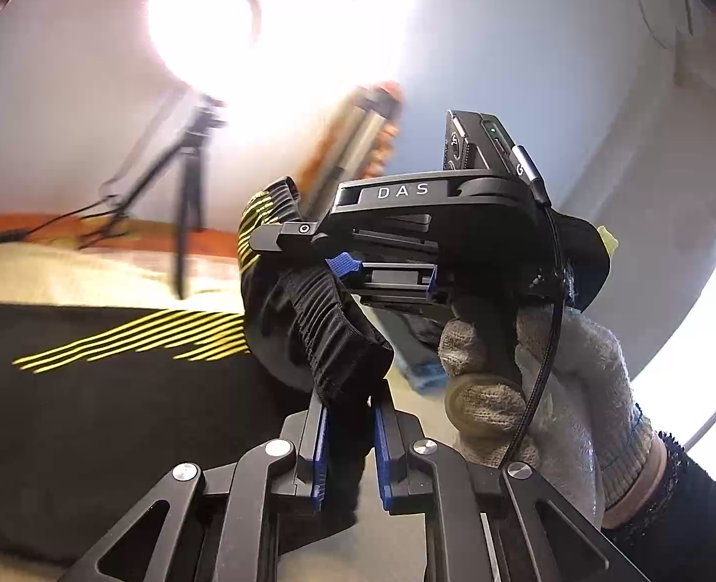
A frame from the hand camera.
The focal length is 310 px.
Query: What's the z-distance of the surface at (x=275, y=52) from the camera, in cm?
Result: 23.8 cm.
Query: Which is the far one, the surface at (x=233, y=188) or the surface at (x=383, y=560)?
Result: The surface at (x=233, y=188) is farther.
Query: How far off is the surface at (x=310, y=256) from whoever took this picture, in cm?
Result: That's 14.8 cm.
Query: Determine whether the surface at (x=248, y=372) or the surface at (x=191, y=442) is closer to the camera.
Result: The surface at (x=191, y=442), I think.
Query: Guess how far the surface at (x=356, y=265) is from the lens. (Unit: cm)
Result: Around 15.8 cm.
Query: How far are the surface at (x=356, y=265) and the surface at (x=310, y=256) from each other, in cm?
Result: Looks like 2.4 cm.
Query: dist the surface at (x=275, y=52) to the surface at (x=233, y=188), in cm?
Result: Estimated: 19.7 cm.
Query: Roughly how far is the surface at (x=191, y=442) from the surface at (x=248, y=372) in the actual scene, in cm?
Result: That's roughly 8.3 cm.
